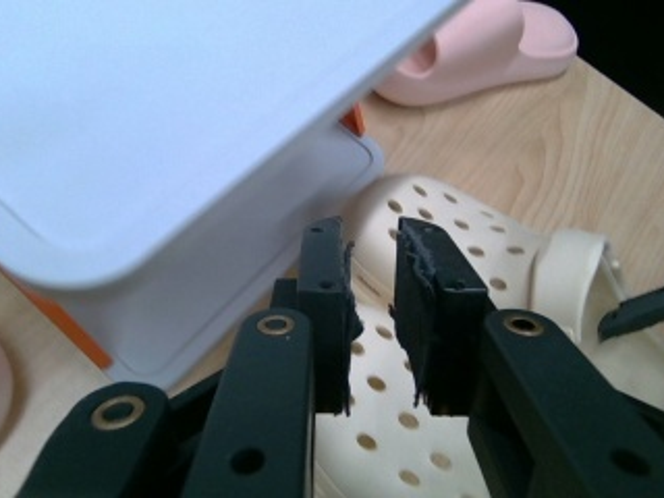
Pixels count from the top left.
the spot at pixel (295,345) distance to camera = 7.0 centimeters
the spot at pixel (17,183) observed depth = 11.2 centimeters
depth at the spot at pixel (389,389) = 22.4 centimeters
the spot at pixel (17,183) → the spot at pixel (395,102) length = 33.4 centimeters
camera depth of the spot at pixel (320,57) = 15.3 centimeters
